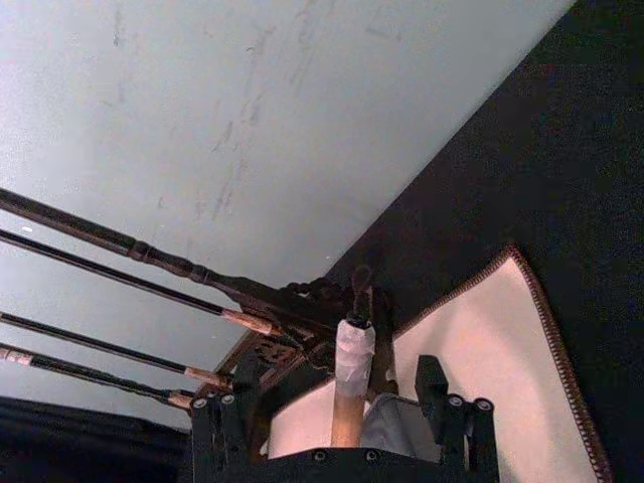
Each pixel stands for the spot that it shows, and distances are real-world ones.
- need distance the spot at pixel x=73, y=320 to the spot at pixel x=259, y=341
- Roughly 0.489 metres.
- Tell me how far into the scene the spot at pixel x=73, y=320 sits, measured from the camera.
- Roughly 0.659 metres.
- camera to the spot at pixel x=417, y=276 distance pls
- Roughly 0.329 metres.
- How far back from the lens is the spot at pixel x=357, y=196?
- Roughly 0.427 metres.
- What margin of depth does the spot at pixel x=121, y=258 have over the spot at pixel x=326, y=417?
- Roughly 0.155 metres.
